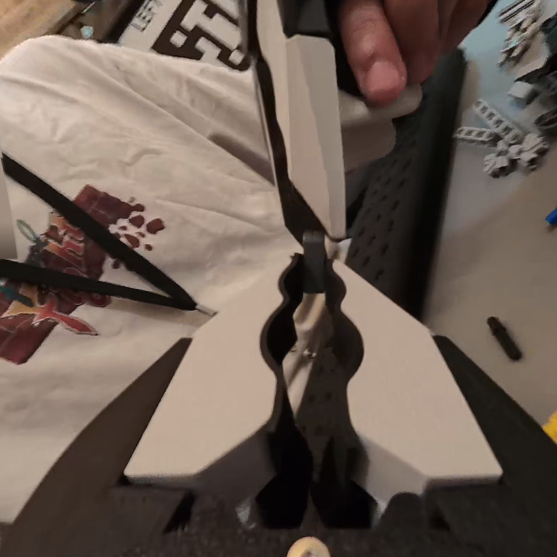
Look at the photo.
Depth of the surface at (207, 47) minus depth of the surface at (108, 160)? 378mm
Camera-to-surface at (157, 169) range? 357mm
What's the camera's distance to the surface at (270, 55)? 149mm
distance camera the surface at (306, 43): 125mm
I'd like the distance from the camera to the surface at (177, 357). 91mm
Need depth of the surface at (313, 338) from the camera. 325mm
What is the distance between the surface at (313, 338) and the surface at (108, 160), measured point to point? 235mm
